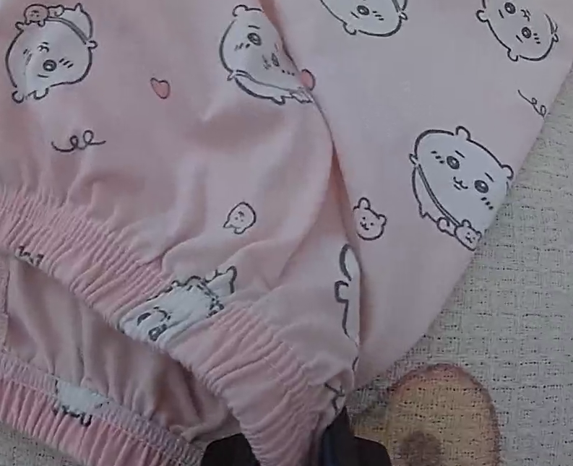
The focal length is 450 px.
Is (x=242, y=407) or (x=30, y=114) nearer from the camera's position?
(x=242, y=407)

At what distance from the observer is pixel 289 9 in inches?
6.17

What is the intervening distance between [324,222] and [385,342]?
4.1 centimetres

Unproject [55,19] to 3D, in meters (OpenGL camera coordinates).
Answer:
(-0.086, 0.085, -0.141)

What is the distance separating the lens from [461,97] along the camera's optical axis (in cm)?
16.0

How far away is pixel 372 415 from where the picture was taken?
127 mm

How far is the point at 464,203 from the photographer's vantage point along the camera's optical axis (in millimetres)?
145

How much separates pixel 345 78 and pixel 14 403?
0.152 metres

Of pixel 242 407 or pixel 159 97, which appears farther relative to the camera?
pixel 159 97

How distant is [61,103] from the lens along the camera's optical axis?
13.4 centimetres

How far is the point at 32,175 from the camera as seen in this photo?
129 millimetres

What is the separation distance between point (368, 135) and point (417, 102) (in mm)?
28

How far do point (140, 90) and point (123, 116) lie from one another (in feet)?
0.038

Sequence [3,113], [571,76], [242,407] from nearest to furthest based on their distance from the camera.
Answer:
[242,407]
[3,113]
[571,76]

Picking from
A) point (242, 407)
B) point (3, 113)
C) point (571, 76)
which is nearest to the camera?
point (242, 407)

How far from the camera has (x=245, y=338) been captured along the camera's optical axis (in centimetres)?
10.0

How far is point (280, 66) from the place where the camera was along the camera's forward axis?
5.88 inches

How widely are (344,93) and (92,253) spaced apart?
97 millimetres

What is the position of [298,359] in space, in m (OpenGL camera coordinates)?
(0.003, -0.029, -0.101)

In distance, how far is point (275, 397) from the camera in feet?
0.310

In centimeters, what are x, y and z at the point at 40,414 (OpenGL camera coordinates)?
(-7.3, -5.1, -10.9)

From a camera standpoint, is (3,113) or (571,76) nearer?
(3,113)

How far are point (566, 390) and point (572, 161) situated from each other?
9.9cm
